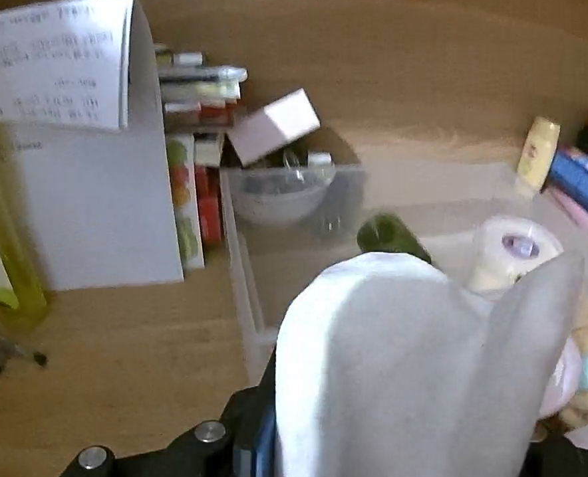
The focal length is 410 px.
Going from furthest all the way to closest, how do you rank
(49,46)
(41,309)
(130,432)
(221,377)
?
(41,309), (221,377), (130,432), (49,46)

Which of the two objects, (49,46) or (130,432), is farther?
(130,432)

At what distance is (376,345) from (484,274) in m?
0.187

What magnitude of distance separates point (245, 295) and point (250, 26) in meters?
0.263

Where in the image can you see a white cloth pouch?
[406,420]

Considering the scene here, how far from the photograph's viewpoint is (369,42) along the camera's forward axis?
36.3 cm

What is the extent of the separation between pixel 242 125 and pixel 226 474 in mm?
284

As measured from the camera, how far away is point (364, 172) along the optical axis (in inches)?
12.61

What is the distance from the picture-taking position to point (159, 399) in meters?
0.229

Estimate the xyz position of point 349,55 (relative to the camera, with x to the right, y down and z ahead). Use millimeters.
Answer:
(48, -179, 368)

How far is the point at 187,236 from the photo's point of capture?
0.316 meters

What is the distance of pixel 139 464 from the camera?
76 mm

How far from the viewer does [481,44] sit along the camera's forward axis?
37.5cm

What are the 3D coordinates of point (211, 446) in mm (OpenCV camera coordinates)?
(-18, 42, 75)

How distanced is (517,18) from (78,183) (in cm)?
45.5

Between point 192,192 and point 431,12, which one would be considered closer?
point 192,192

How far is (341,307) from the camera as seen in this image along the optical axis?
0.299 ft

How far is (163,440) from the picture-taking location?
0.676 feet
